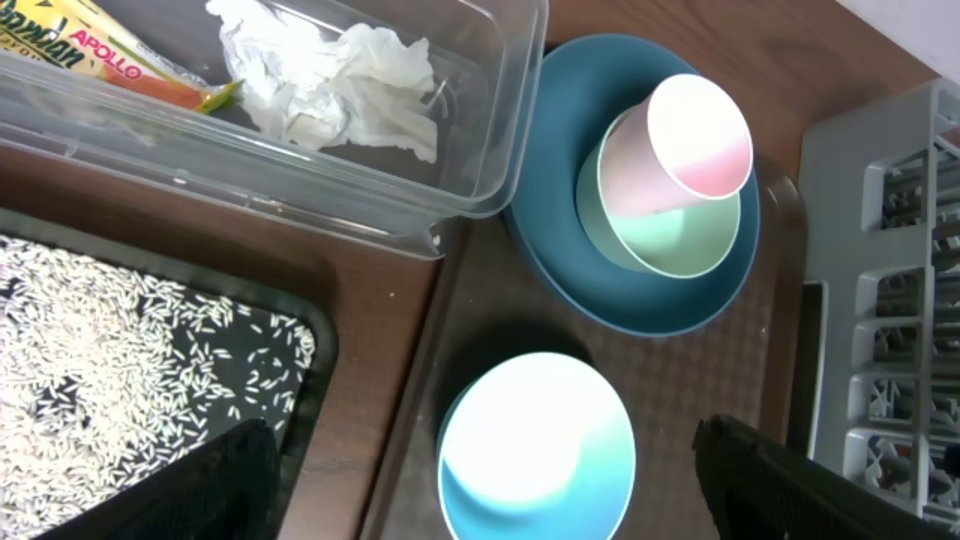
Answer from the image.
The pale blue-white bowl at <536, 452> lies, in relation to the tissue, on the right side of it in the image.
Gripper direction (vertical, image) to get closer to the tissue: up.
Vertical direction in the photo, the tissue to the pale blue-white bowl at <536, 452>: down.
